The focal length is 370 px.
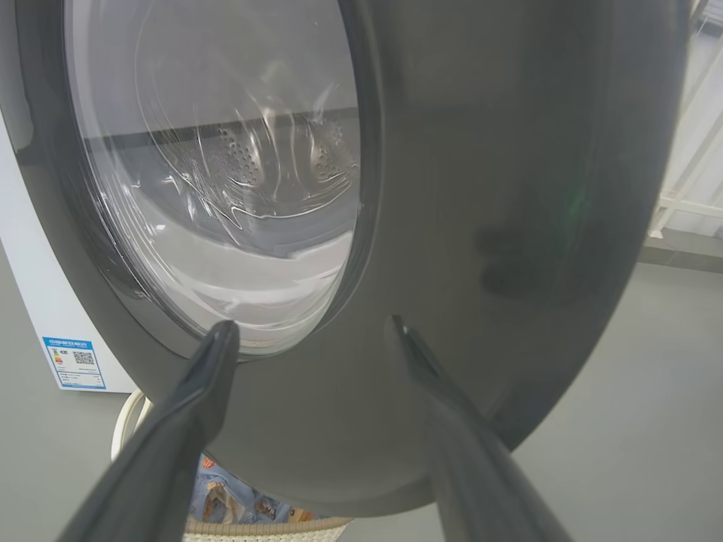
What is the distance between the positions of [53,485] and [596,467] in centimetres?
82.4

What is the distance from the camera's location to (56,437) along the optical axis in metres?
0.48

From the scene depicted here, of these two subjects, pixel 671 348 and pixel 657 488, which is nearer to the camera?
pixel 657 488

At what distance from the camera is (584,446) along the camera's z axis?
0.69 m

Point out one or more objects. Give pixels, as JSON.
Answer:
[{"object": "door", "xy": [520, 187]}]

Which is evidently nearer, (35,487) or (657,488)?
(35,487)

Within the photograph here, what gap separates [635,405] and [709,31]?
1.14 metres

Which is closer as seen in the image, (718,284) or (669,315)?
(669,315)

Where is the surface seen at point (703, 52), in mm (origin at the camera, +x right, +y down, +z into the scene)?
(1037, -665, 1158)

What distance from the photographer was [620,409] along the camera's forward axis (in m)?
0.79

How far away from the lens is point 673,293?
1324 millimetres

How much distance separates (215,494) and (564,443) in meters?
0.59

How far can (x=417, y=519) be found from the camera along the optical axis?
51.2cm

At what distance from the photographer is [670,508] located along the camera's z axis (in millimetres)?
625

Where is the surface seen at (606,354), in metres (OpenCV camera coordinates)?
(0.583, 0.201, 0.943)

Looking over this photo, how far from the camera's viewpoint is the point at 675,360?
989 millimetres

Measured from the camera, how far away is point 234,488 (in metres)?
0.41

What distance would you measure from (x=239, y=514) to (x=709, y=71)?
1706 millimetres
